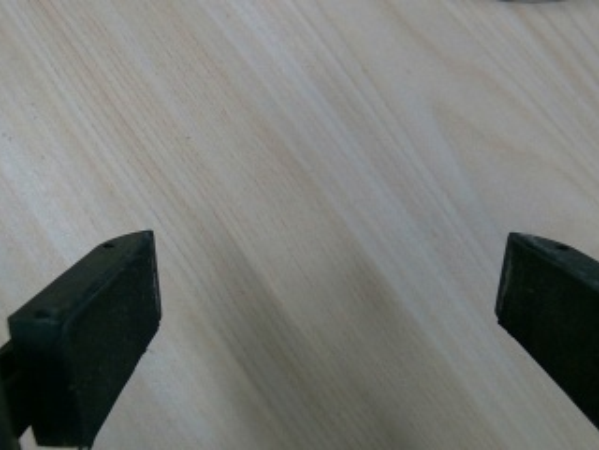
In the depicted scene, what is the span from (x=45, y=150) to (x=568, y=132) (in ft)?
0.594

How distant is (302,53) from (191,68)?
0.039 meters

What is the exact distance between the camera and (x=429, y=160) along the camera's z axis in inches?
5.58

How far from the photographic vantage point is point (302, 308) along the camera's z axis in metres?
0.131

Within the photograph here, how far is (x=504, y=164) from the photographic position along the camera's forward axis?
0.144m

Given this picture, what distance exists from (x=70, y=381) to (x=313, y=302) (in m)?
0.081

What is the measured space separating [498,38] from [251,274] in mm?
124

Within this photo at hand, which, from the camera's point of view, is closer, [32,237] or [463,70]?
[32,237]

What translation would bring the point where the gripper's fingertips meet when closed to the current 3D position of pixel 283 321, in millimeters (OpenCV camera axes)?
(-12, 24, 18)

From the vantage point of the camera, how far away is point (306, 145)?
139 millimetres

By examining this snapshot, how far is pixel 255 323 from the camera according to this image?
5.10 inches

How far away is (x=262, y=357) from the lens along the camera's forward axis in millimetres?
128

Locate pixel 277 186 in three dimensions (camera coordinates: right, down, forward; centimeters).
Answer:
(-0.7, -1.3, 13.6)

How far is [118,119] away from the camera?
134mm

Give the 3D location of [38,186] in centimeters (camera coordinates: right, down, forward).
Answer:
(-8.4, -1.2, 12.9)

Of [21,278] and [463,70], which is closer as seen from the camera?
[21,278]

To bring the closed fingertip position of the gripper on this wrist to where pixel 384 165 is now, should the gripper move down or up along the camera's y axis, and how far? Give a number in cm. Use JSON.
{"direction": "up", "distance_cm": 2.7}

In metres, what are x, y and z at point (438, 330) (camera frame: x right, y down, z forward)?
(0.046, 0.035, 0.134)

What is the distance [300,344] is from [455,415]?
0.055 metres

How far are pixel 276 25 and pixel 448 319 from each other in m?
0.117

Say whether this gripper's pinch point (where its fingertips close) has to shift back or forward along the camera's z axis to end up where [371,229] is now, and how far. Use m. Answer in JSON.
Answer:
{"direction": "forward", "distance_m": 0.024}

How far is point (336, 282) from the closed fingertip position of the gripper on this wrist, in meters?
0.025

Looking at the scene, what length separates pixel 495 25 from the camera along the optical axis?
0.151m

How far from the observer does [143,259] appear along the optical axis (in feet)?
0.276
